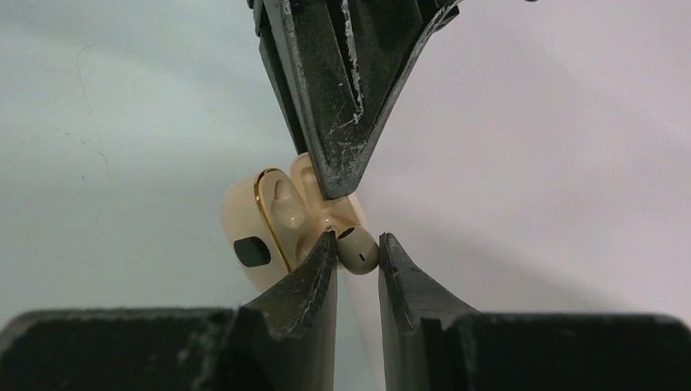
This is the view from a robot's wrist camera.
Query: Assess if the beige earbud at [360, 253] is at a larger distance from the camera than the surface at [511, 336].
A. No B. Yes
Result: B
